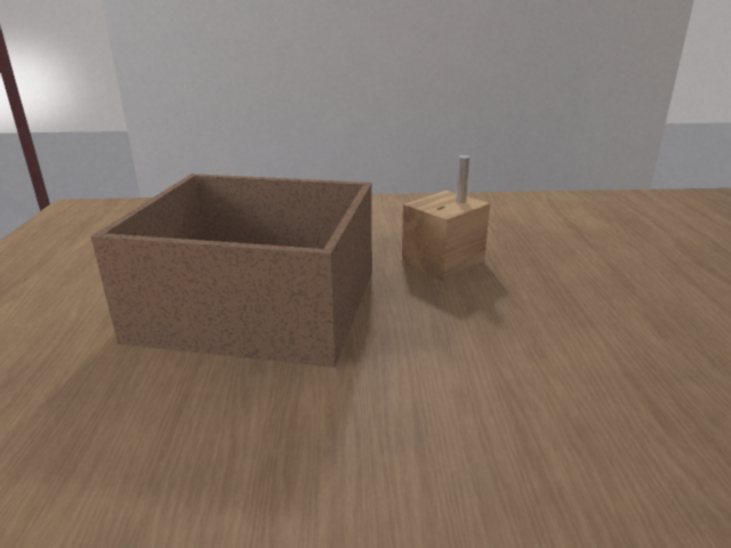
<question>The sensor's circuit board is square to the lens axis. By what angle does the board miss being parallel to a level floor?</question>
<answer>63°.</answer>
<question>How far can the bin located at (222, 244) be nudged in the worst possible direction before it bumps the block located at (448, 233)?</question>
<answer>3.7 centimeters.</answer>
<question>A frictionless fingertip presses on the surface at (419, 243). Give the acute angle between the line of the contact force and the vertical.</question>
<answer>90°.</answer>
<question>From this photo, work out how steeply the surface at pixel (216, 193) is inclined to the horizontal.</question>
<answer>90°.</answer>
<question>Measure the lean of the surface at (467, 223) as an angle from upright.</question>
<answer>0°.</answer>
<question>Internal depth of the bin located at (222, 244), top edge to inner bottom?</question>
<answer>8.4 centimeters.</answer>
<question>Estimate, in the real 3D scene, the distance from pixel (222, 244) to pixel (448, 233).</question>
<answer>21.2 centimeters.</answer>
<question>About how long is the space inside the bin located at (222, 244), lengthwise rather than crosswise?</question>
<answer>16.0 centimeters.</answer>
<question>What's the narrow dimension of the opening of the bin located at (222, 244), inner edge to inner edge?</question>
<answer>14.1 centimeters.</answer>
